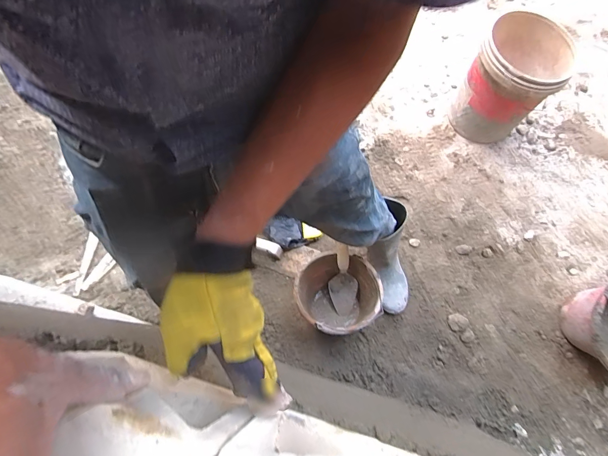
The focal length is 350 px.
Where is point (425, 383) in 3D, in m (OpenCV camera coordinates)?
(0.367, 0.466, 1.000)

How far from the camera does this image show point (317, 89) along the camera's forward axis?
27.0 cm

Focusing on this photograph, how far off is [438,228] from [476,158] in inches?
14.28

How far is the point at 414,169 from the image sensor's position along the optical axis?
1.317 metres

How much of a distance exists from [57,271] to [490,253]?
4.774 ft

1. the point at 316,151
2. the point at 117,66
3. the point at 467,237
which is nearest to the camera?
the point at 117,66

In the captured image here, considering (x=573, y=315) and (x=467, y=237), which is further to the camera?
(x=467, y=237)

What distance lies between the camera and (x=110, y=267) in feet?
3.988

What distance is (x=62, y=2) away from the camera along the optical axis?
21.5cm

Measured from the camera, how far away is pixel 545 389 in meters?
0.990

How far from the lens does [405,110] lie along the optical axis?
1.454 metres

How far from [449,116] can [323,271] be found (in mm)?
869

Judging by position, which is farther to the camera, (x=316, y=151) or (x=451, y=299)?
(x=451, y=299)

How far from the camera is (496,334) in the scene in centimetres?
105.7

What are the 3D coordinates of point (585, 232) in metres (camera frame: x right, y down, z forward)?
(1.056, 0.018, 1.185)

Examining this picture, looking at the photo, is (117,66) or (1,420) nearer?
(1,420)

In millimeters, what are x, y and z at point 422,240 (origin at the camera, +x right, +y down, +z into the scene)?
(434, 45, 1212)

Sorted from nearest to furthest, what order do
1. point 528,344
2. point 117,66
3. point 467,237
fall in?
1. point 117,66
2. point 528,344
3. point 467,237

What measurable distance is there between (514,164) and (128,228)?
1.402 m

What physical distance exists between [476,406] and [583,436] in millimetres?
330

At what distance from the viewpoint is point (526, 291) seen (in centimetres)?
112.2

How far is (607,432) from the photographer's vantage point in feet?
3.037

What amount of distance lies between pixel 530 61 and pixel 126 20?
1528mm
